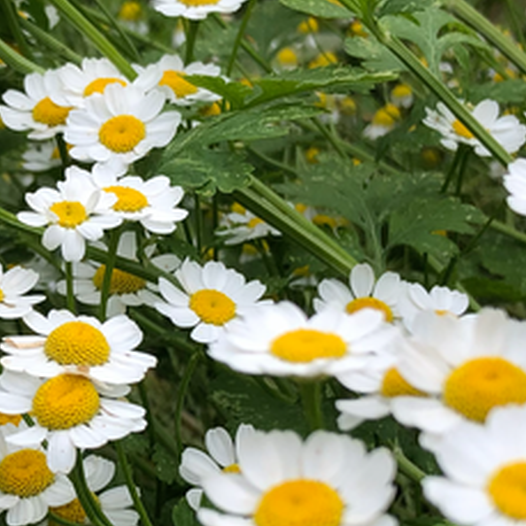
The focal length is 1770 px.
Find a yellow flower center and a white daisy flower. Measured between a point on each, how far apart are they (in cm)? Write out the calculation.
Yellow flower center: pixel (488, 387), depth ≈ 17.9 cm
White daisy flower: pixel (302, 501), depth ≈ 17.7 cm
Gap in the image plane ≈ 2.2 cm
Depth gap = 17.9 - 17.7 = 0.2 cm
Distance = √(gap in the image plane² + depth gap²) = √(2.2² + 0.2²) = 2.2 cm
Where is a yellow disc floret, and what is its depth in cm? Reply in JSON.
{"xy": [299, 511], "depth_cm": 17.6}
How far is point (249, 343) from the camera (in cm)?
18.9
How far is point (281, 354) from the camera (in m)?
0.19
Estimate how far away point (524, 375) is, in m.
0.18
